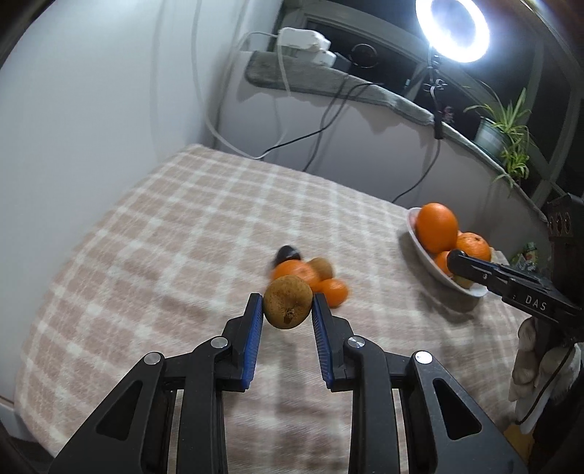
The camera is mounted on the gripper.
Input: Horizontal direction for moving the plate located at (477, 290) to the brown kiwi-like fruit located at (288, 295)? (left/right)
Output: left
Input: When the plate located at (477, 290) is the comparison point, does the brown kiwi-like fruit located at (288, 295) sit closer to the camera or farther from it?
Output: closer
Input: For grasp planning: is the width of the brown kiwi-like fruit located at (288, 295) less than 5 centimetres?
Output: yes
